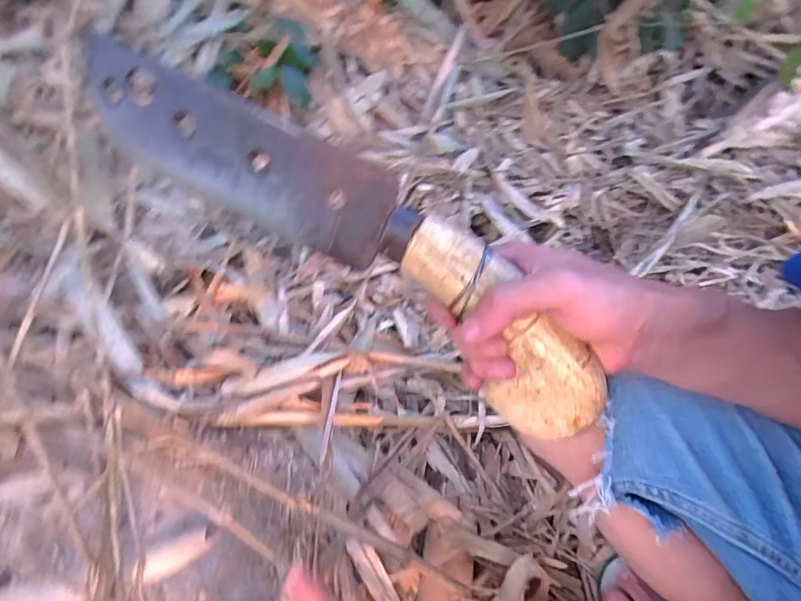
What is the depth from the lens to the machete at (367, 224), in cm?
28.5
